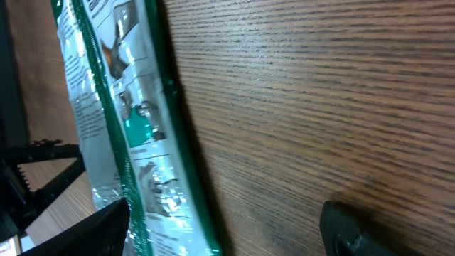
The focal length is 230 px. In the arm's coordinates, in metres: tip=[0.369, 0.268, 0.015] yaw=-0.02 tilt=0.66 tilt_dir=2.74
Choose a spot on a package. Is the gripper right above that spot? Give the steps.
Package: pixel (135, 149)
Going straight down, the gripper lands at: (256, 188)
Error right in the image ≈ -0.083 m
Error up in the image ≈ 0.008 m
Image right, in the arm's axes = (cos(yaw), sin(yaw)) = (cos(-0.02), sin(-0.02)) = (1.000, -0.020)
Image up, in the arm's axes = (-sin(yaw), cos(yaw)) = (0.020, 1.000)
Move = error right * image right + error up * image up = -0.083 * (1.000, -0.020) + 0.008 * (0.020, 1.000) = (-0.083, 0.010) m
Target = tip + move = (0.369, 0.268) + (-0.083, 0.010) = (0.286, 0.278) m
Length of the move = sqrt((-0.083)^2 + 0.010^2) = 0.084 m
Lined up (within 0.02 m)? 0.084 >= 0.02, so no
